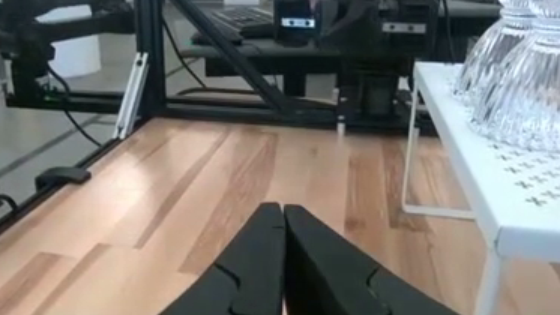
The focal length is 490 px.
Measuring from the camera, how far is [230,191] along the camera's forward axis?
556 mm

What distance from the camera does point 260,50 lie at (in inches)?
41.16

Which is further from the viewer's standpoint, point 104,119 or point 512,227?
point 104,119

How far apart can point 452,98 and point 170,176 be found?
0.349m

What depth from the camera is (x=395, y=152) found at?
685mm

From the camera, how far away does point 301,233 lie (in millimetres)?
88

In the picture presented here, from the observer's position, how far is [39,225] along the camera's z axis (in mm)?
464

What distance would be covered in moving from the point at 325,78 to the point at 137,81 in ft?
1.641

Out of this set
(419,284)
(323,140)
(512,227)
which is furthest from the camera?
(323,140)

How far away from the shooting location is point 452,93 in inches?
14.44

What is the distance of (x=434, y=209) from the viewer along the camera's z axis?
0.528 meters

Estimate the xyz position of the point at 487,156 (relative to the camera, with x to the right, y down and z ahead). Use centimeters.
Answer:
(10.1, -0.1, 25.1)

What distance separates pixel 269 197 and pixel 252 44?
0.609m

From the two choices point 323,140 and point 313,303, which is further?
point 323,140

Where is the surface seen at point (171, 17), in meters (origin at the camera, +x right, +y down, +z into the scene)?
(-0.173, -0.224, 0.763)

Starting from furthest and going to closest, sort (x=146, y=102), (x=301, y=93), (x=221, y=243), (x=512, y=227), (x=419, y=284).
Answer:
(x=301, y=93) → (x=146, y=102) → (x=221, y=243) → (x=419, y=284) → (x=512, y=227)

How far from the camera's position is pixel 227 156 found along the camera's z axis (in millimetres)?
655

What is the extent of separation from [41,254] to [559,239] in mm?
393

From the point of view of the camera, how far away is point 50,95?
0.837 m

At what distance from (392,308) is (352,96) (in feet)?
2.446

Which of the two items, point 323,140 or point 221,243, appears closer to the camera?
point 221,243

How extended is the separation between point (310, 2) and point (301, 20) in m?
0.025

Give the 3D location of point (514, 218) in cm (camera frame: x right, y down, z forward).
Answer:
(8.6, 2.2, 19.0)
